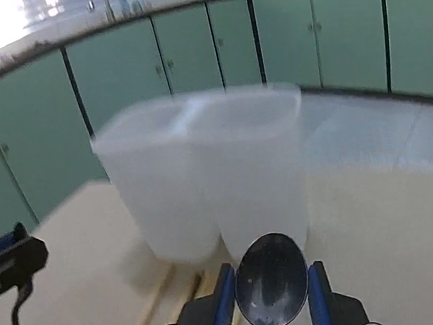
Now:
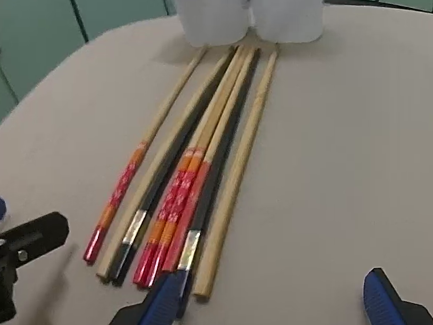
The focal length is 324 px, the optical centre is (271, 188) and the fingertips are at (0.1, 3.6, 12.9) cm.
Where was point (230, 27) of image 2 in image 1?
[193, 243]
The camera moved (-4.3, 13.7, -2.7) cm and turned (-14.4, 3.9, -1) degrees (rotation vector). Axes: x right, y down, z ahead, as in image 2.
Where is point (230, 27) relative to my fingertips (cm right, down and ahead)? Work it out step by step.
Match in image 1: (193, 243)
Lens distortion: too large to triangulate
Depth ≈ 28.7 cm
Right of the camera ≈ -4.0 cm
Down from the camera ≈ -15.8 cm
From the fingertips = (right, down, depth) − fingertips = (-4.0, -15.8, 28.7) − (0.1, 3.6, 12.9) = (-4.1, -19.4, 15.8) cm
Between the fingers? no
